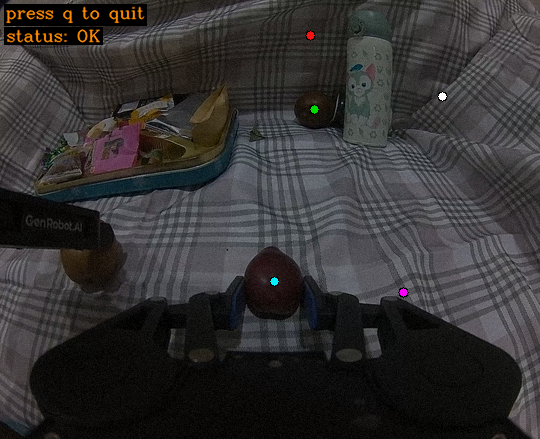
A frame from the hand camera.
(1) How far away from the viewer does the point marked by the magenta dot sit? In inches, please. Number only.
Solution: 6.0
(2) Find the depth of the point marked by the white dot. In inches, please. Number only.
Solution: 10.6
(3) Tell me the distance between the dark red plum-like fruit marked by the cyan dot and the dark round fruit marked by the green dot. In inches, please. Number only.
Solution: 11.8
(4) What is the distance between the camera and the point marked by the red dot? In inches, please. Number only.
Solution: 11.6
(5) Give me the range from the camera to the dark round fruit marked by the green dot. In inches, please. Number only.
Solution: 13.5
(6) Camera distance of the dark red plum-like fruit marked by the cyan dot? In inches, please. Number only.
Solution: 4.9
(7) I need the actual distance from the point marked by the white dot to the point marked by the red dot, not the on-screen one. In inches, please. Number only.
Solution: 8.4
